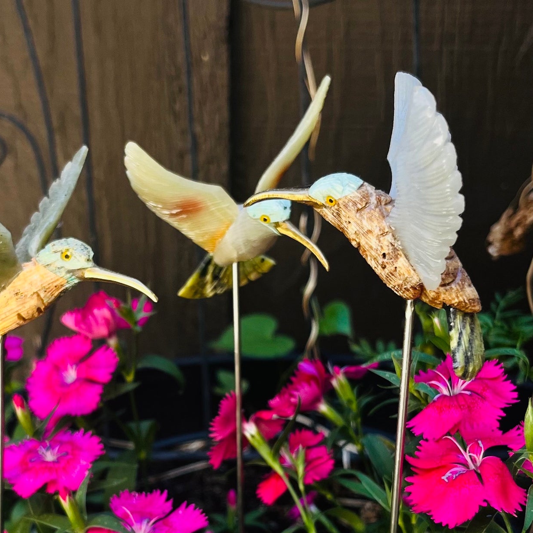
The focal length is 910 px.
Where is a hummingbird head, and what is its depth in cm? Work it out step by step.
Location: (82, 265)
Opposite edges: (41, 249), (156, 297)
Size in pixels = √((156 − 41)² + (297 − 249)²) = 125 px
True size ≈ 3.8 cm
Distance from the camera = focal length × true size / size in pixels = 910 × 3.8 / 125 = 27.7 cm
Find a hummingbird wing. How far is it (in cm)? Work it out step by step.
Location: (423, 181)
Opposite edges: (413, 77), (434, 287)
Size in pixels = √((434 − 413)² + (287 − 77)²) = 211 px
True size ≈ 5.7 cm
Distance from the camera = focal length × true size / size in pixels = 910 × 5.7 / 211 = 24.6 cm
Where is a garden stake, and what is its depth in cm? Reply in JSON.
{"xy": [409, 241], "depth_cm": 25.6}
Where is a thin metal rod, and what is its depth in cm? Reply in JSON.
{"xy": [239, 438], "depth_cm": 32.4}
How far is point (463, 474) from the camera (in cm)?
27.4
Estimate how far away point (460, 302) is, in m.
0.264
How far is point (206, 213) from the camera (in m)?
0.320
